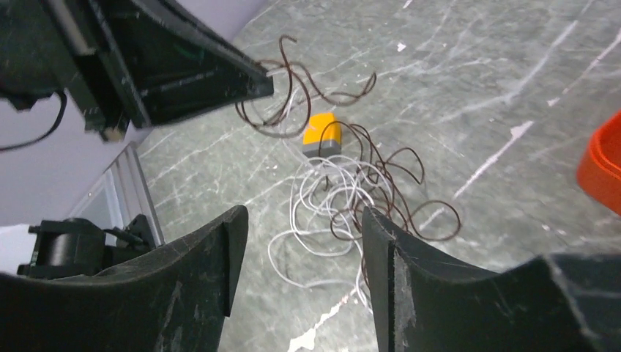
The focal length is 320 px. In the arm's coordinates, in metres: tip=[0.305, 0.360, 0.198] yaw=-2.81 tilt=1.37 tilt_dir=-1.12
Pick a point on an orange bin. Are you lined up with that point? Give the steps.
Orange bin: at (600, 164)
Spot straight below the gripper: (406, 274)
Offset right in the image ≈ 0.151 m
Offset up in the image ≈ 0.052 m
Image right, in the arm's axes = (cos(yaw), sin(yaw)) = (cos(-2.81), sin(-2.81)) = (-0.946, -0.326)
Image up, in the arm's axes = (-sin(yaw), cos(yaw)) = (0.326, -0.946)
Move = offset right · image right + offset up · image up = 0.151 · (-0.946, -0.326) + 0.052 · (0.326, -0.946) = (-0.126, -0.098) m
Target = tip + move = (0.305, 0.360) + (-0.126, -0.098) = (0.179, 0.262) m
Distance to move = √((-0.126)² + (-0.098)²) = 0.160 m
Lined up (within 0.02 m)? 0.160 ≥ 0.02, so no
